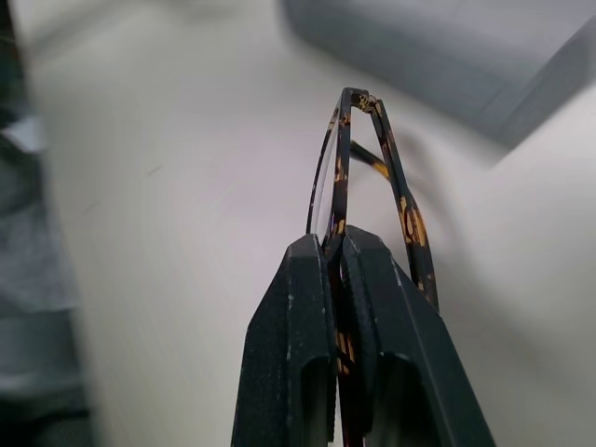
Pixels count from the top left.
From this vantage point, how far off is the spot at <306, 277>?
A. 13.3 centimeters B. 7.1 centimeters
B
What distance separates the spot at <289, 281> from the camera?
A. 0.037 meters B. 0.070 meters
B
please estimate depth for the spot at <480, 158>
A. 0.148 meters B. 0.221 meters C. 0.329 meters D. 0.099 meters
A
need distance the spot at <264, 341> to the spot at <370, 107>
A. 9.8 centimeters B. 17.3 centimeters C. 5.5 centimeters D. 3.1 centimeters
A
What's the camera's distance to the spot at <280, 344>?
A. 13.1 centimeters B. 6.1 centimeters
B
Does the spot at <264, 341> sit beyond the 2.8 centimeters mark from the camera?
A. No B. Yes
B
